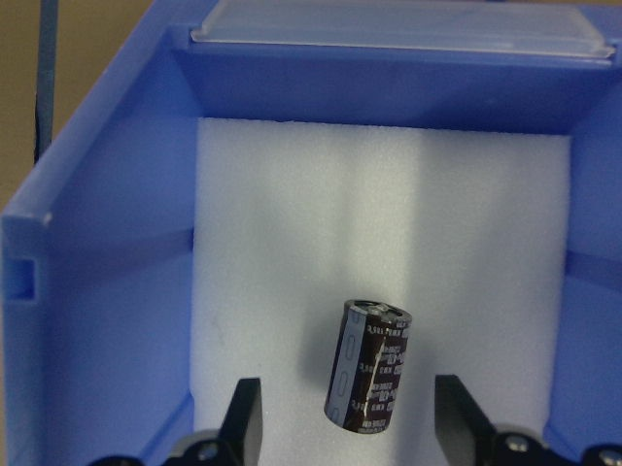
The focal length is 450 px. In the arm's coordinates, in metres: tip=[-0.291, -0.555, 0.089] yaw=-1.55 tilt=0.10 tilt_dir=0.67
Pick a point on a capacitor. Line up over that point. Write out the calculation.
Capacitor: pixel (367, 364)
Where the gripper would land: (346, 367)
Offset right in the picture ≈ 0.009 m
Offset up in the picture ≈ 0.002 m
Picture right, in the arm's axes = (cos(yaw), sin(yaw)) = (cos(-1.55), sin(-1.55)) = (0.021, -1.000)
Picture up, in the arm's axes = (-sin(yaw), cos(yaw)) = (1.000, 0.021)
Move = offset right × picture right + offset up × picture up = 0.009 × (0.021, -1.000) + 0.002 × (1.000, 0.021) = (0.002, -0.009) m
Target = tip + move = (-0.291, -0.555) + (0.002, -0.009) = (-0.289, -0.564) m
Length of the move = √(0.002² + (-0.009)²) = 0.009 m
Lined up to begin with (within 0.02 m)? 0.009 < 0.02, so yes
